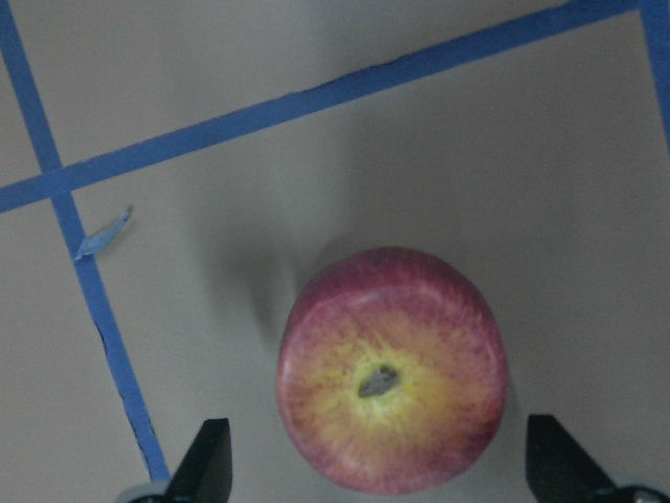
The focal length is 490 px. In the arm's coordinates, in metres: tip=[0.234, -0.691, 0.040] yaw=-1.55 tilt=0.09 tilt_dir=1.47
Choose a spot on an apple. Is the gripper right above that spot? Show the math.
Apple: at (393, 368)
Spot straight below the gripper: (375, 427)
Offset right in the picture ~ 0.006 m
Offset up in the picture ~ 0.021 m
Picture right, in the arm's axes = (cos(yaw), sin(yaw)) = (cos(-1.55), sin(-1.55)) = (0.021, -1.000)
Picture up, in the arm's axes = (-sin(yaw), cos(yaw)) = (1.000, 0.021)
Move = offset right * picture right + offset up * picture up = 0.006 * (0.021, -1.000) + 0.021 * (1.000, 0.021) = (0.021, -0.006) m
New position = tip + move = (0.234, -0.691) + (0.021, -0.006) = (0.255, -0.697) m
Distance to move = sqrt(0.021**2 + (-0.006)**2) = 0.022 m
Lined up (within 0.02 m)? 0.022 >= 0.02, so no
